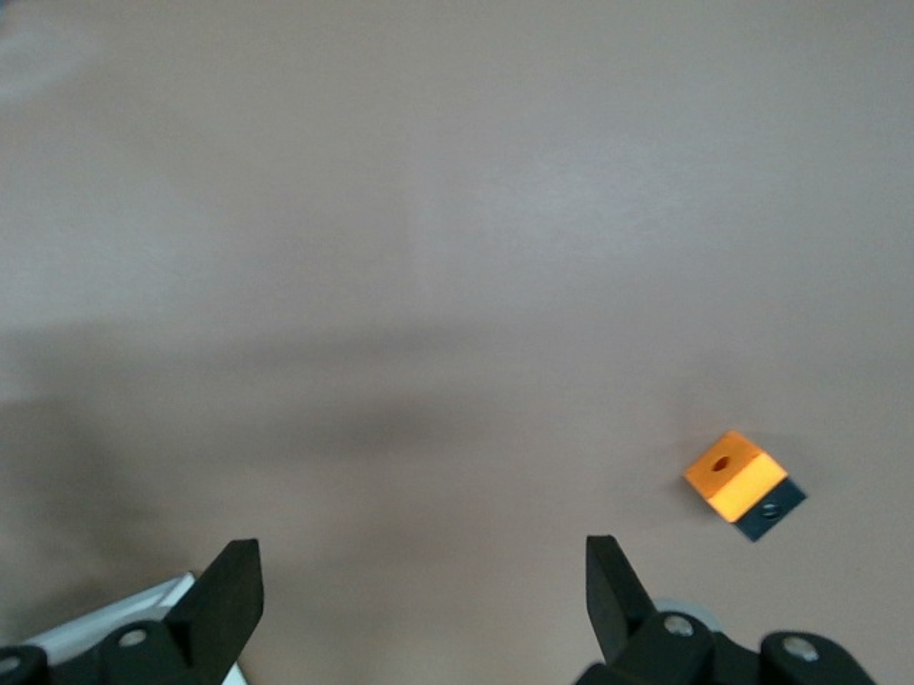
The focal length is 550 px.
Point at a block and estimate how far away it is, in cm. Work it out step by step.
Location: (734, 477)
Edges: (717, 511), (772, 457)
Apparent size = √((772 - 717)² + (511 - 457)²) = 77 px
Real size ≈ 7.4 cm
Depth = focal length · real size / apparent size = 550 · 7.4 / 77 = 52.9 cm
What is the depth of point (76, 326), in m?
0.624
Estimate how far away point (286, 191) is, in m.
0.589
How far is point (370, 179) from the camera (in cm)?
58.2
